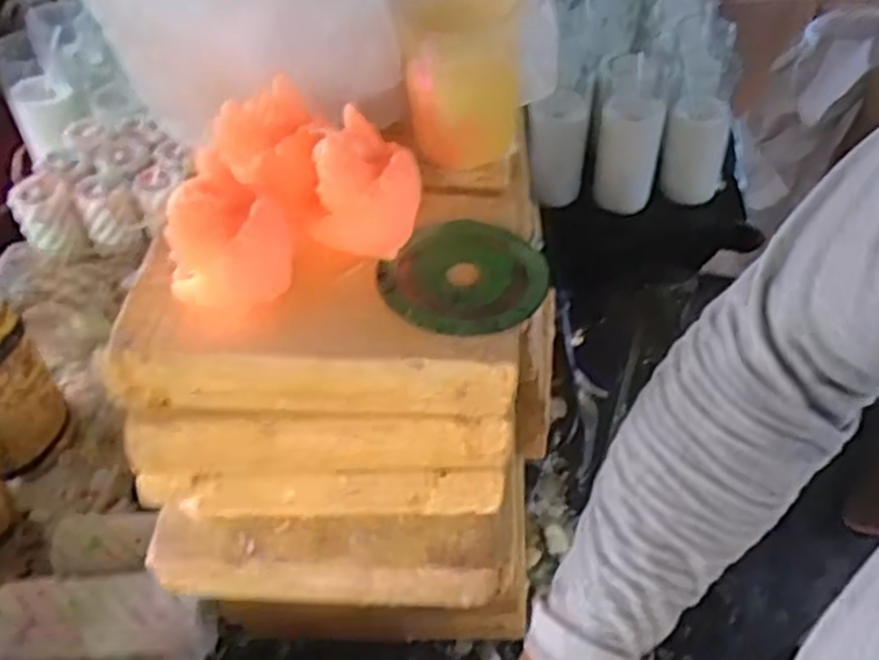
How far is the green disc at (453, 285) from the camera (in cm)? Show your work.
Endpoints: (376, 278), (549, 278)
True size ≈ 9.7 cm
Apparent size = 549 - 376 = 173 px
Focal length ≈ 820 px
Distance = focal length · true size / apparent size = 820 · 9.7 / 173 = 46.0 cm
